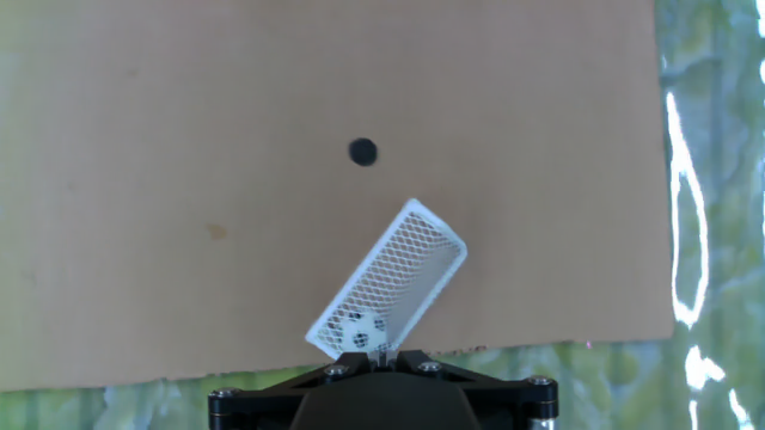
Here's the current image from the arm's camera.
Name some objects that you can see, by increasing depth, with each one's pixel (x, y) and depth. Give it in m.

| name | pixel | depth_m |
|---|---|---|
| small soccer ball | [363, 331] | 0.372 |
| white mesh soccer goal | [407, 269] | 0.386 |
| black round disc | [363, 152] | 0.406 |

